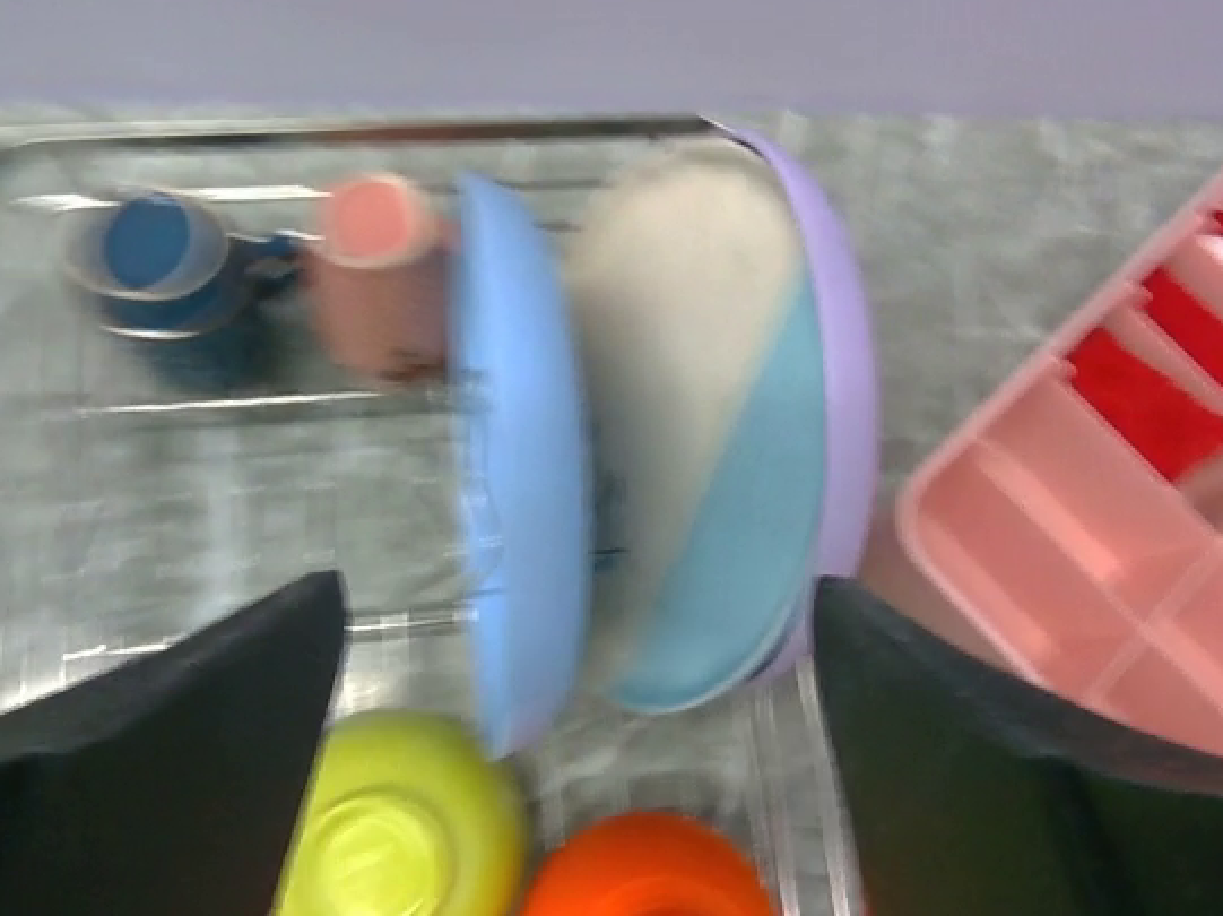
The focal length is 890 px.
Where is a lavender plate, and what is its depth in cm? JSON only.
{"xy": [835, 381], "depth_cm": 23.8}
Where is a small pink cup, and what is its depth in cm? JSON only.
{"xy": [380, 265], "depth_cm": 33.6}
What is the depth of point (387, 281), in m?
0.342
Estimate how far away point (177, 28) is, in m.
0.429
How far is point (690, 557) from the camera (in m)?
0.311
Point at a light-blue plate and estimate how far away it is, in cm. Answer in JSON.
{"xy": [523, 494], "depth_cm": 22.8}
